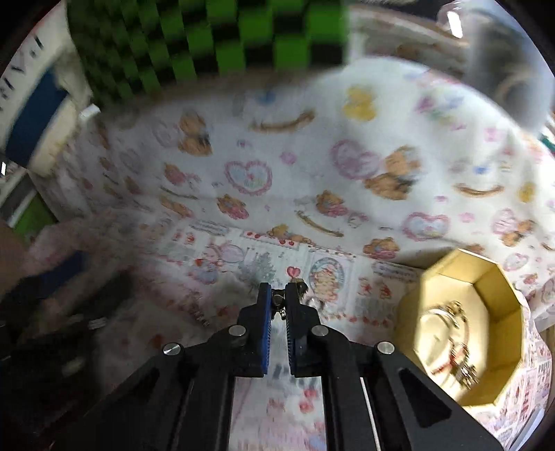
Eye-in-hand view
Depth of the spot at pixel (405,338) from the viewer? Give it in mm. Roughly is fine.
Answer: 105 mm
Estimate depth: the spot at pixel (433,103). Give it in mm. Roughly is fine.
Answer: 66 mm
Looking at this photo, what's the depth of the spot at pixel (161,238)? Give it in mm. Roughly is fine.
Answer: 195 mm
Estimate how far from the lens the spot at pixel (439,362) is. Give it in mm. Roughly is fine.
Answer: 101 mm
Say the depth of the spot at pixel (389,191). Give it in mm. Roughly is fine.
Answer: 116 mm
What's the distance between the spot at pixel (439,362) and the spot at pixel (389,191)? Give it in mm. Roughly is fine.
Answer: 132 mm
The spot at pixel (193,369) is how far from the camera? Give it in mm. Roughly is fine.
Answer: 63 mm
